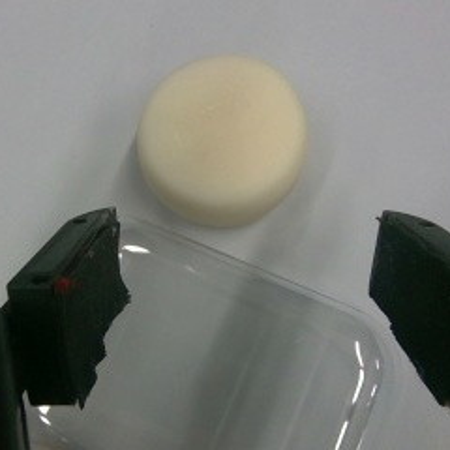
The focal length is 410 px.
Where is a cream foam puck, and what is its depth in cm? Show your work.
Position in the image: (222, 141)
Edge pixels: (135, 142), (306, 142)
Apparent size = 306 - 135 = 171 px
Physical size ~ 6.3 cm
Depth = focal length * physical size / apparent size = 410 * 6.3 / 171 = 15.1 cm
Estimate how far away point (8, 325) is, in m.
0.068
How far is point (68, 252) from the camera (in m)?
0.080
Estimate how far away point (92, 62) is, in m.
0.203
